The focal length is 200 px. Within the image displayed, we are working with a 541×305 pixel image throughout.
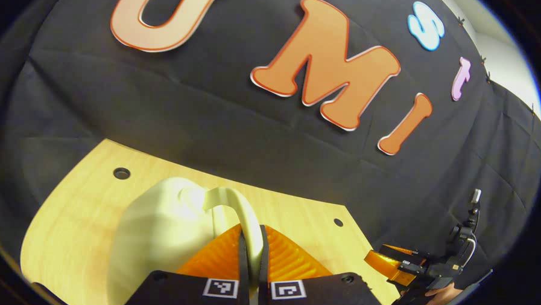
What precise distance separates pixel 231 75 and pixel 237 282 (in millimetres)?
468

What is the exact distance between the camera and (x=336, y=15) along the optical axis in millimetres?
332

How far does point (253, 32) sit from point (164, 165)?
0.547m

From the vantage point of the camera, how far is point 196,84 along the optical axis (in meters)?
0.434

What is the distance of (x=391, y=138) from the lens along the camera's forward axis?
0.607 meters

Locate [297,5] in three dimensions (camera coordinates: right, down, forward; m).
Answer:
(0.075, -0.392, 0.322)

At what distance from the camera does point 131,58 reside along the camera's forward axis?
0.341m

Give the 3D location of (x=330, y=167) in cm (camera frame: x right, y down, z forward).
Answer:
(21.6, 6.3, 66.6)

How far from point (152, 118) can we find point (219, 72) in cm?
25.2

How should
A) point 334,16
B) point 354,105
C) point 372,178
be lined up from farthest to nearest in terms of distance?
point 372,178 → point 354,105 → point 334,16

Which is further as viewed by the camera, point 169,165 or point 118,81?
point 169,165

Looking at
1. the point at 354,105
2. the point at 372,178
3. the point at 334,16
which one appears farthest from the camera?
the point at 372,178

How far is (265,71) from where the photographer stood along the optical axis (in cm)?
42.9

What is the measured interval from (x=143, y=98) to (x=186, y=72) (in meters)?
0.157

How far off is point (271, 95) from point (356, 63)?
0.255 metres

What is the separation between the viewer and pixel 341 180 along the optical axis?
724 mm

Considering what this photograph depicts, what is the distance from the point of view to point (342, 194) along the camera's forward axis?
2.595 ft

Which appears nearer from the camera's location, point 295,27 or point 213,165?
point 295,27

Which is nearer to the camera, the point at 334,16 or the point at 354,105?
the point at 334,16

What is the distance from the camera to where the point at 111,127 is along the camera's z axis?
46.5 centimetres

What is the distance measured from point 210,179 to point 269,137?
0.271 m

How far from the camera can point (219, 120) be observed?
51.4cm

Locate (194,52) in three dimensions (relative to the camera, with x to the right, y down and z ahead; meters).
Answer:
(-0.179, -0.274, 0.375)
